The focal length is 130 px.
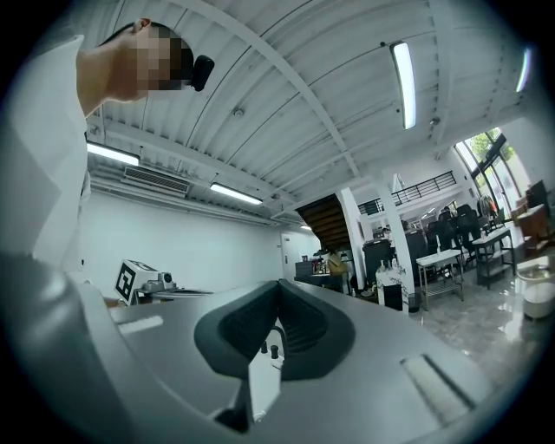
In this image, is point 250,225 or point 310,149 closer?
point 310,149

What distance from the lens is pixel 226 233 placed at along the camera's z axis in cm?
358.4

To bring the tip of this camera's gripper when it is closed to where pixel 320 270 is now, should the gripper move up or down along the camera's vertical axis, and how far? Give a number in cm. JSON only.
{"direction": "down", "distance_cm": 105.7}

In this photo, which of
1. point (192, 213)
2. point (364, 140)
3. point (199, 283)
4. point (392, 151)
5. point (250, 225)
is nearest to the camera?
point (364, 140)

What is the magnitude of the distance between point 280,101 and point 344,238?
4.123 metres

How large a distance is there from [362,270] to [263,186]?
9.410ft

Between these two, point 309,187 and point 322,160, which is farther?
point 309,187

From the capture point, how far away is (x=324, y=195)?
3.188 m

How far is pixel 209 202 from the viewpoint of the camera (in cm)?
339.9

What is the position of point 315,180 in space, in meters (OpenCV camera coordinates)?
(0.872, -0.925, 2.985)

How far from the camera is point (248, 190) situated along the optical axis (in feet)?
9.994

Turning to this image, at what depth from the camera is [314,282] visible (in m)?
2.369

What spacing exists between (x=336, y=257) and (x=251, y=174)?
2.598 m

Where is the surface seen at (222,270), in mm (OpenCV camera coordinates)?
(-1491, 1367, 3186)

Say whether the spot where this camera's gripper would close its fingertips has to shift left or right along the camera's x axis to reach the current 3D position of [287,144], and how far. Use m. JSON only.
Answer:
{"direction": "right", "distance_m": 0.148}

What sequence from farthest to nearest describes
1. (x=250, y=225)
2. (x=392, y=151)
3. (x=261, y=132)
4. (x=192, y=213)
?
(x=250, y=225), (x=192, y=213), (x=392, y=151), (x=261, y=132)

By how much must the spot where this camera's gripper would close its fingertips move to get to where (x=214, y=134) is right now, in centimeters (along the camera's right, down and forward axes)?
(-89.7, -125.2, 144.5)

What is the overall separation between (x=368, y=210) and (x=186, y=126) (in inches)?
360.11

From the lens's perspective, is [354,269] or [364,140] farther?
[354,269]

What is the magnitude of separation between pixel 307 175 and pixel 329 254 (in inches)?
90.28

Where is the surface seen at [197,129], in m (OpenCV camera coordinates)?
(-1.100, -1.218, 1.394)

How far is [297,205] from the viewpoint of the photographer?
359.1 centimetres

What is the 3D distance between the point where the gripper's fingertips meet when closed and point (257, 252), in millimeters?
4323

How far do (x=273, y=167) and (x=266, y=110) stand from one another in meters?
1.132

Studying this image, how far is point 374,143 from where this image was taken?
73.03 inches

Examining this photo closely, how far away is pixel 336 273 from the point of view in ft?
7.892

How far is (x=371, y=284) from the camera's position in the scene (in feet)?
7.021
